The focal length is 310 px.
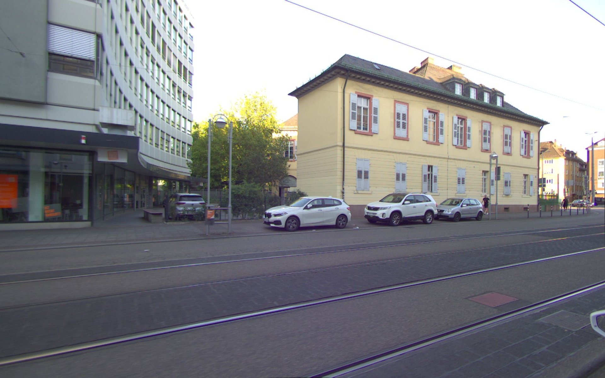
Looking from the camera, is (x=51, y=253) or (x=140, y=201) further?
(x=140, y=201)

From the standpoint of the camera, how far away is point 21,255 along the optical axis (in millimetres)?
7508

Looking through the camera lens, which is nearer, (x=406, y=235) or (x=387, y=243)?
(x=387, y=243)

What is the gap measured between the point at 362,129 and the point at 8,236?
1779 cm

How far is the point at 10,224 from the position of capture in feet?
39.4

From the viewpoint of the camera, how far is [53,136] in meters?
11.1

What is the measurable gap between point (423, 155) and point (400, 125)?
2985 mm

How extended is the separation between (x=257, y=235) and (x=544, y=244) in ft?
29.7

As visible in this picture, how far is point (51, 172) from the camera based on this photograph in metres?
24.2

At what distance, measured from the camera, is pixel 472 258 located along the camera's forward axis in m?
6.87

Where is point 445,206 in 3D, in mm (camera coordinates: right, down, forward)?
(8796, 911, 19450)

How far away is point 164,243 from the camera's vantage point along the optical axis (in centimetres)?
943

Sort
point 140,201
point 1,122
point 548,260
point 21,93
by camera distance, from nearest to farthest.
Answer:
point 548,260
point 1,122
point 21,93
point 140,201

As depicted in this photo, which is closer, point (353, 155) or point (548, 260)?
point (548, 260)

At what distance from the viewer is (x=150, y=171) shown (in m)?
28.0

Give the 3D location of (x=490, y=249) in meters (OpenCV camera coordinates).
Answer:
(4.85, 1.46, 8.13)

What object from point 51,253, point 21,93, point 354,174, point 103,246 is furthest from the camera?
point 354,174

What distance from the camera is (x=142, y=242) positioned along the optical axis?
9.78 m

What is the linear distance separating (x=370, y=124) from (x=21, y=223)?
18.6 metres

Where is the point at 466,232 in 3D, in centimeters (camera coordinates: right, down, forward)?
(624, 152, 1198)

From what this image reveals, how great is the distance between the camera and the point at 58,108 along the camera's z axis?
12727mm

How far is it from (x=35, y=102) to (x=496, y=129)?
32876 mm

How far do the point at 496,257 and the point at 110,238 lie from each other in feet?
36.7
